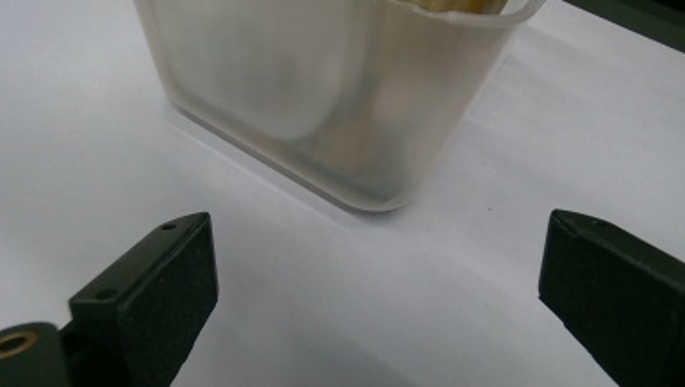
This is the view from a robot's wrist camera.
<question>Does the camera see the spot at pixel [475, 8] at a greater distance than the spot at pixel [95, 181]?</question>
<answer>Nope.</answer>
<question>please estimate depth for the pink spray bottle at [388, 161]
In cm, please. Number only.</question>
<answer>No pink spray bottle in view.</answer>
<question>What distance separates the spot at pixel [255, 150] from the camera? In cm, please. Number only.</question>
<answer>16.8</answer>
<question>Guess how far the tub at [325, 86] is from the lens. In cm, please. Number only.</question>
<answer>12.2</answer>
